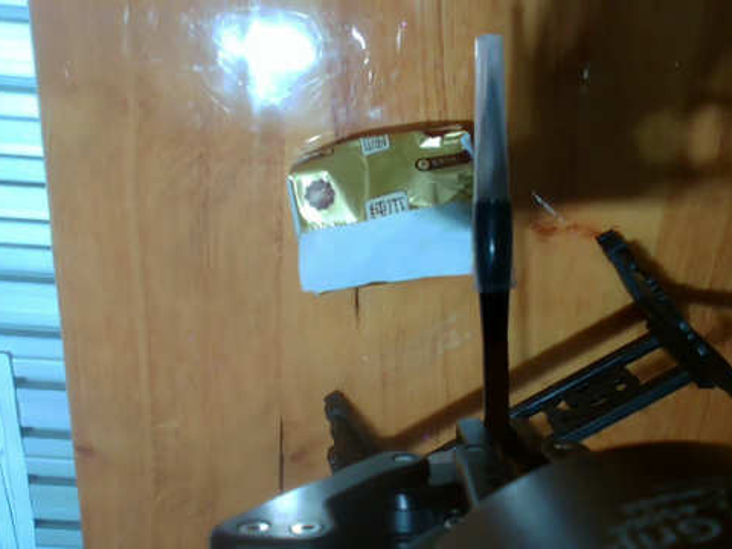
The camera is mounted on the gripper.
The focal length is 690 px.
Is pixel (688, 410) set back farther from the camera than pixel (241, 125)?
yes
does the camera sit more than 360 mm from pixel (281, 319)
yes
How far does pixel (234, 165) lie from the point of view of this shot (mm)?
487 mm
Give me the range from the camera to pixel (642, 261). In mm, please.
510 mm
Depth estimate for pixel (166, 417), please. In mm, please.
558 mm
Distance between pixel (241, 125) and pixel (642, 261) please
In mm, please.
307 mm
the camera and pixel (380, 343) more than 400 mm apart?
yes
